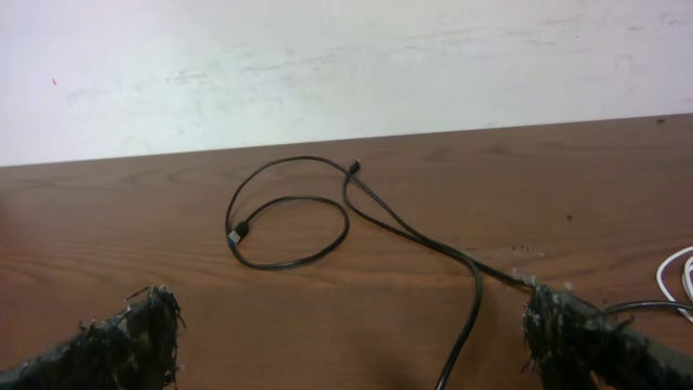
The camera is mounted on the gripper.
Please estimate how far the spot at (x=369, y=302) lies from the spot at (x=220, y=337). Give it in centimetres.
13.2 cm
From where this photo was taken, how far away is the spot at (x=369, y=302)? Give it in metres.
0.308 m
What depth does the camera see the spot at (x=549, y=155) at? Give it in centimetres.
47.3 cm
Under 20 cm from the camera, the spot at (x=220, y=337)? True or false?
false
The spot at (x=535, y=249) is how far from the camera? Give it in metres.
0.331 m
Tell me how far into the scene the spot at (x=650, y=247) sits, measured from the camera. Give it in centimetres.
31.1 cm
